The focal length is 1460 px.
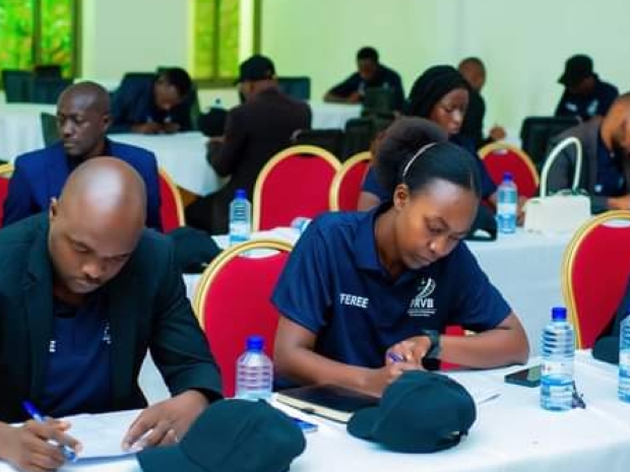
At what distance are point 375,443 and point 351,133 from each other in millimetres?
5707

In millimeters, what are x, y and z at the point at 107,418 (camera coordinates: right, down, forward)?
(-397, 349, 2801)

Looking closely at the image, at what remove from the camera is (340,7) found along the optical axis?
14155 mm

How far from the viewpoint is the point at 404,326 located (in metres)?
3.38

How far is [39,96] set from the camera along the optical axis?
1093 cm

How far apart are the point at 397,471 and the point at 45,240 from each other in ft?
2.56

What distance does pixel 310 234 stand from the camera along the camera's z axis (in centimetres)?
334

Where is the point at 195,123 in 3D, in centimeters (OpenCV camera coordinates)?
(-88, -83, 1075)

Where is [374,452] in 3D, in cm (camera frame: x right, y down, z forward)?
(11, 39, 266)

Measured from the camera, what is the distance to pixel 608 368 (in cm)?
335

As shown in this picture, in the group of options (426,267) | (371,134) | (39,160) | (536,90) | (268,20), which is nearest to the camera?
(426,267)

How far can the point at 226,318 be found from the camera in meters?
3.61

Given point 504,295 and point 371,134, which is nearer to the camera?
point 504,295

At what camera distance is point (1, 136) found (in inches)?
388

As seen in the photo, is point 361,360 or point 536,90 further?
point 536,90

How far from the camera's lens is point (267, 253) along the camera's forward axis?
12.3 ft

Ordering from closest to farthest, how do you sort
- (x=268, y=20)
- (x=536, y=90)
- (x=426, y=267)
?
(x=426, y=267)
(x=536, y=90)
(x=268, y=20)

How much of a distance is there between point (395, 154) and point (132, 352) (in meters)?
1.50

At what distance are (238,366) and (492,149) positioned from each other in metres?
3.95

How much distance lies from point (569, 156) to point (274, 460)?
3.89m

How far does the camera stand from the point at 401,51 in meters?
13.2

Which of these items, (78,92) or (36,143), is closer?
(78,92)

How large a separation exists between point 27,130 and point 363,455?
292 inches
